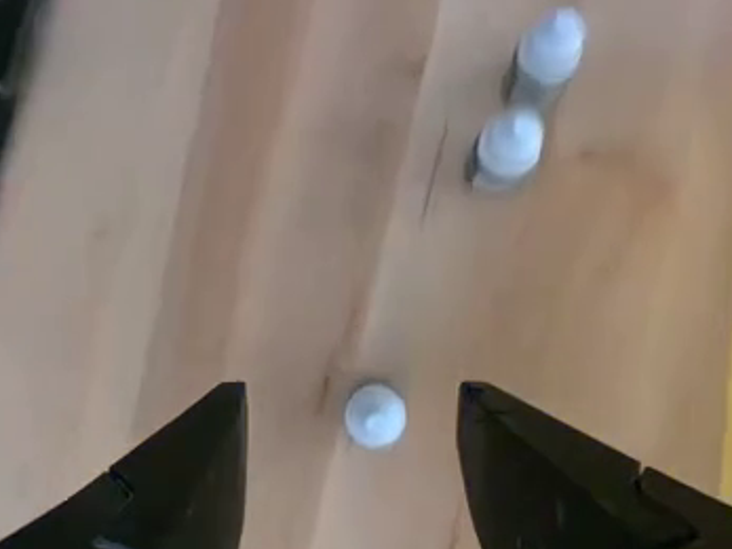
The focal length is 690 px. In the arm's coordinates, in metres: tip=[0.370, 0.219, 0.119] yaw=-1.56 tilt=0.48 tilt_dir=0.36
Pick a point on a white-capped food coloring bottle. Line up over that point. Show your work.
White-capped food coloring bottle: pixel (372, 417)
Spot straight below the gripper: (392, 390)
Offset right in the image ≈ -0.006 m
Offset up in the image ≈ -0.007 m
Image right, in the arm's axes = (cos(yaw), sin(yaw)) = (cos(-1.56), sin(-1.56)) = (0.011, -1.000)
Image up, in the arm's axes = (-sin(yaw), cos(yaw)) = (1.000, 0.011)
Move = offset right · image right + offset up · image up = -0.006 · (0.011, -1.000) + (-0.007) · (1.000, 0.011) = (-0.007, 0.006) m
Goal = tip + move = (0.370, 0.219) + (-0.007, 0.006) = (0.363, 0.225) m
Distance to move = √((-0.007)² + 0.006²) = 0.009 m
Already lined up (within 0.02 m)? 0.009 < 0.02, so yes
